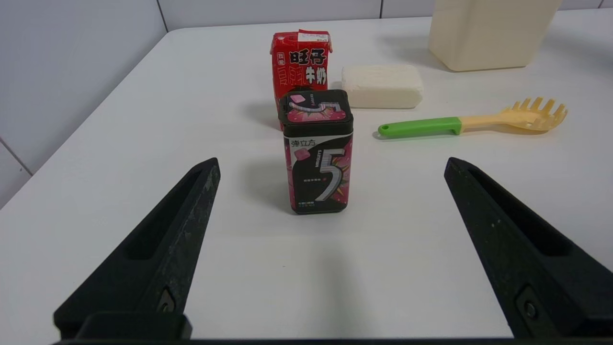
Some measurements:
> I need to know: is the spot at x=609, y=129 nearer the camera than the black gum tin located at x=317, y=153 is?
No.
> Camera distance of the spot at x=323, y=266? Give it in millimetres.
Maybe 190 mm.
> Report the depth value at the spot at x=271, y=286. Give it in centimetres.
It's about 18.1 cm away.
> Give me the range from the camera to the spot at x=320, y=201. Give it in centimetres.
It's 21.2 cm away.
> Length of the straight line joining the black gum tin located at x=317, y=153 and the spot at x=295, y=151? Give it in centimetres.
Roughly 1.3 cm.
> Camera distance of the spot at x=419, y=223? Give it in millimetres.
I'd estimate 211 mm.
